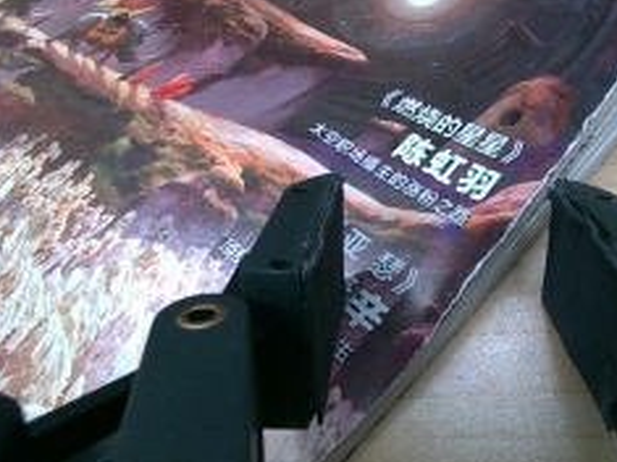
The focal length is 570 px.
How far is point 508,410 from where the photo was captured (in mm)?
96

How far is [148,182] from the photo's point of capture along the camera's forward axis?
13.7 centimetres

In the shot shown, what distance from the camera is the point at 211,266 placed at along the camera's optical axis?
11.9 cm

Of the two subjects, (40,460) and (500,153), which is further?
(500,153)

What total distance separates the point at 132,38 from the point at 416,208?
10.5 centimetres

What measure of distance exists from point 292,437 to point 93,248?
6.4 cm

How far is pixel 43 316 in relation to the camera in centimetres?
12.3

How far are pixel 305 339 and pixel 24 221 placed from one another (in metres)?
0.093

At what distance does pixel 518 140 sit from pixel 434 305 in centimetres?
4.0

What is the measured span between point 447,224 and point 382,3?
74mm

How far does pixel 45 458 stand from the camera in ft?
0.222

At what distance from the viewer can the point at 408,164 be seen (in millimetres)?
119

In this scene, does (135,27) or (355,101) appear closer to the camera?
(355,101)

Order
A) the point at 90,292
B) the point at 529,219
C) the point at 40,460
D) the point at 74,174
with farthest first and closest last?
the point at 74,174, the point at 90,292, the point at 529,219, the point at 40,460

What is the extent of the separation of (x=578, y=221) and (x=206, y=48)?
4.56 inches

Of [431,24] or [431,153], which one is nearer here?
[431,153]

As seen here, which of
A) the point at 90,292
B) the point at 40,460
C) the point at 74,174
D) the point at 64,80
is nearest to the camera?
the point at 40,460

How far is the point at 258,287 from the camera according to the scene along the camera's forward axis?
0.236 ft

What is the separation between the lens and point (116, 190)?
0.138 metres

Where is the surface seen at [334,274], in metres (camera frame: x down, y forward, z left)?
(0.006, 0.087, -0.004)

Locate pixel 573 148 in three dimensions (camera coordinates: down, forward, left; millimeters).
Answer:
(-16, 101, -50)

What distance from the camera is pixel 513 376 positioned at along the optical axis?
0.323 ft

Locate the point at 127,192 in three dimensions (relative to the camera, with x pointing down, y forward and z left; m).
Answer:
(-0.009, 0.136, 0.040)
